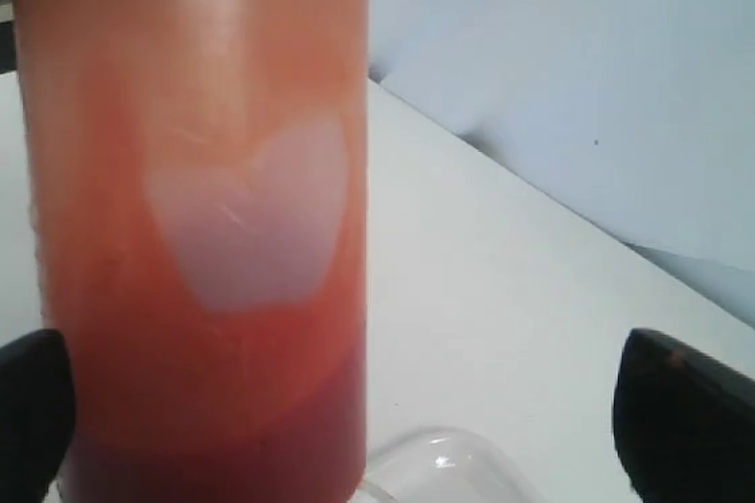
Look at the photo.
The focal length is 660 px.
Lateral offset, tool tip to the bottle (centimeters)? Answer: left: 2 centimeters
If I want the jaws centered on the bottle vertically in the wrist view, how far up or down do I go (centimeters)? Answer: up: 6 centimeters
